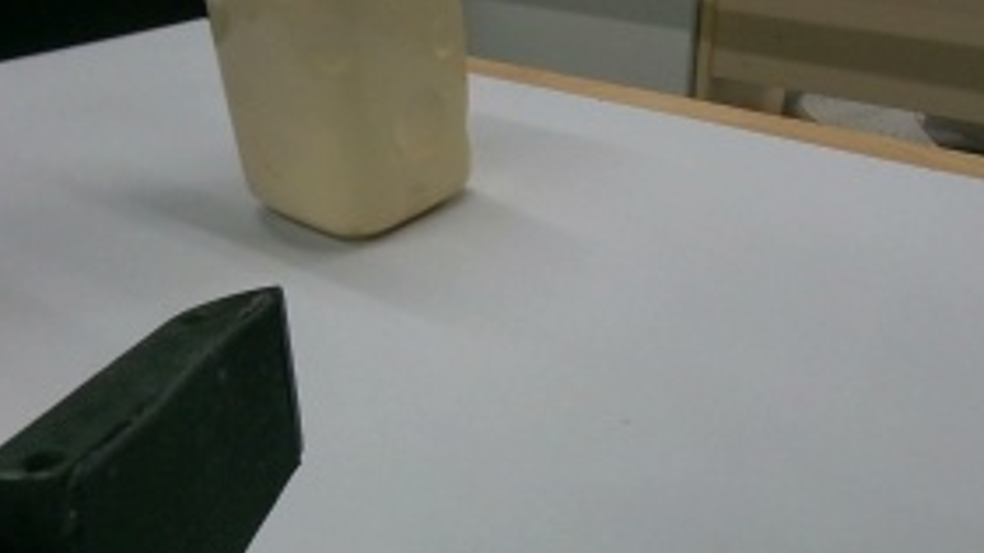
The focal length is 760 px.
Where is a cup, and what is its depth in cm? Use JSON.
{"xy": [337, 29], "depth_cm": 27.1}
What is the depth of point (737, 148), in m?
0.419
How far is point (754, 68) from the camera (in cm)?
152.6
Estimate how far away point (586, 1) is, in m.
1.642
